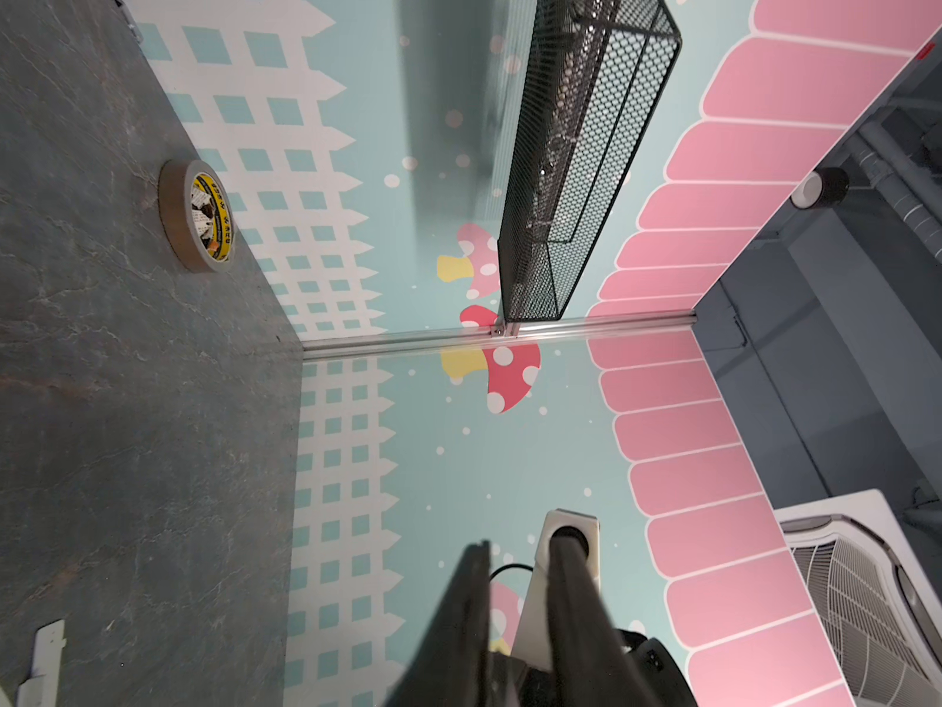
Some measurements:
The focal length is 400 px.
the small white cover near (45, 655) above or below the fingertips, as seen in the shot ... below
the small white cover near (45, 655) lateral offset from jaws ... 25 centimetres left
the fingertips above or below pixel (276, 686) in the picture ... above
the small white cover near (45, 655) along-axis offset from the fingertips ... 6 centimetres
